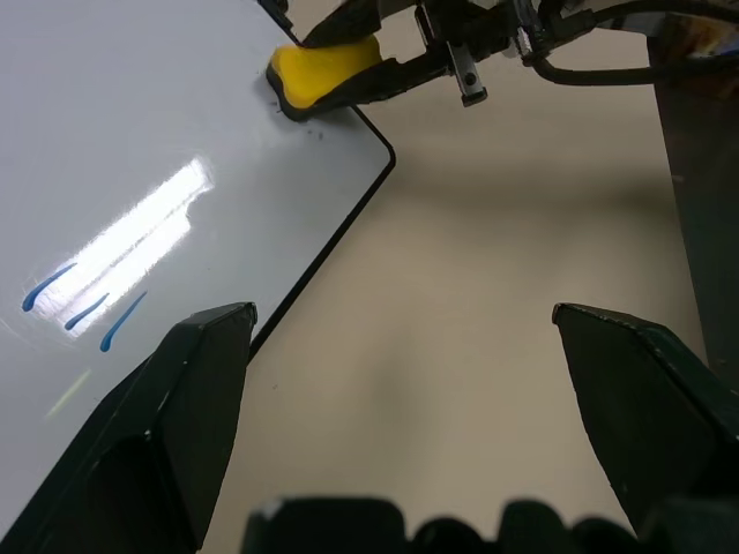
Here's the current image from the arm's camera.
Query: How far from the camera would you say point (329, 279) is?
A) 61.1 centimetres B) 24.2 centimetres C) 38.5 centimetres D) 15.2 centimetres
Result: B
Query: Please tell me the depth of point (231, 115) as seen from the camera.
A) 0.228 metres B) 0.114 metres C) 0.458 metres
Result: A
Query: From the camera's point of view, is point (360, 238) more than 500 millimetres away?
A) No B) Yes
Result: A
